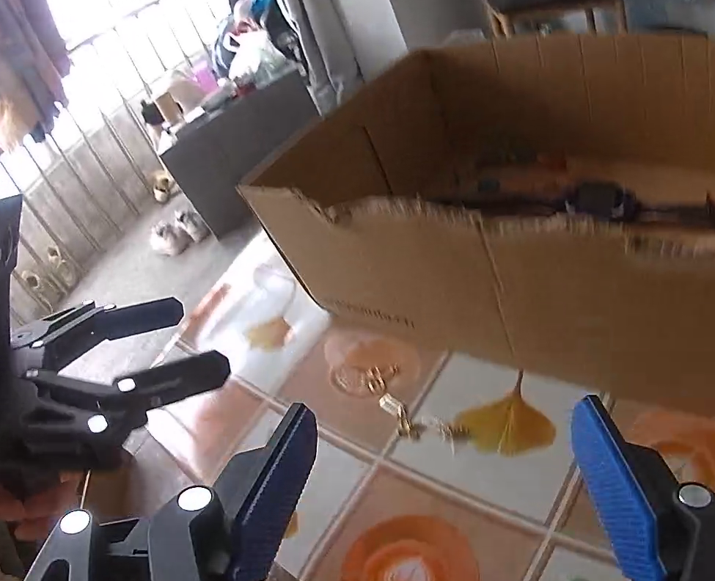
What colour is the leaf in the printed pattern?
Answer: The leaf is yellow.
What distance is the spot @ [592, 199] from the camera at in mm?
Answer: around 271 millimeters
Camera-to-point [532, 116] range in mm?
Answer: around 333 millimeters
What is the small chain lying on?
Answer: The small chain is lying on the tiled-pattern surface.
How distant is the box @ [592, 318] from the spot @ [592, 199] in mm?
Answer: around 148 millimeters
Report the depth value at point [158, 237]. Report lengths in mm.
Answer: around 1699 millimeters
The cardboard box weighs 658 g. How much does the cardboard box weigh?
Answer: The cardboard box weighs 658 g.
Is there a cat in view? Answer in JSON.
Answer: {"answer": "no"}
